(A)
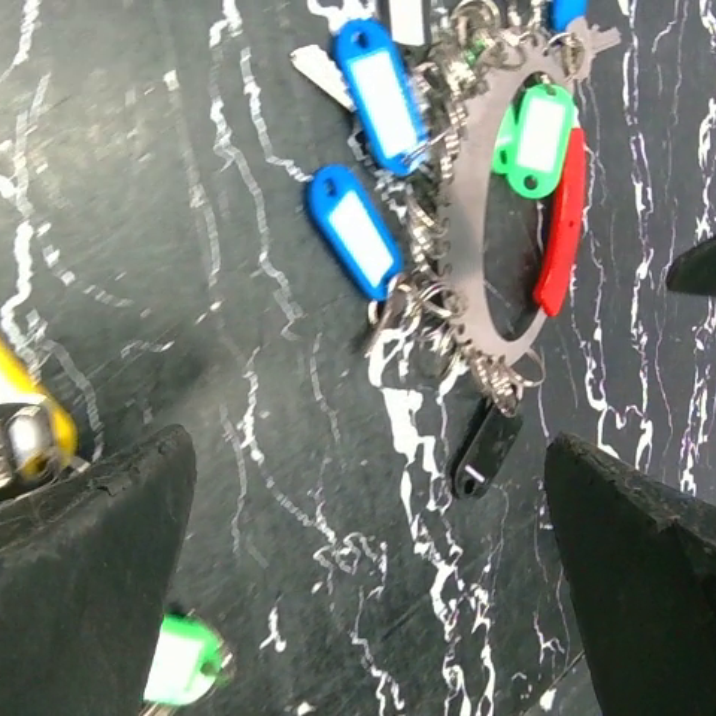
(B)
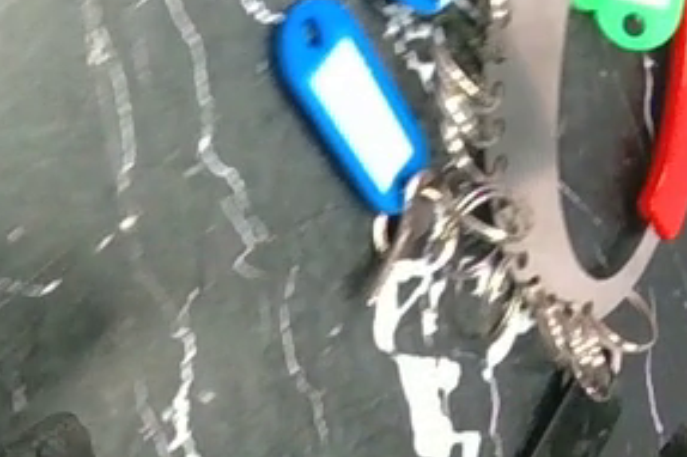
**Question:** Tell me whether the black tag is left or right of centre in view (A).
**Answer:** right

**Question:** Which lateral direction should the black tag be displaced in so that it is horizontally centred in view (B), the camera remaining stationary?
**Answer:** left

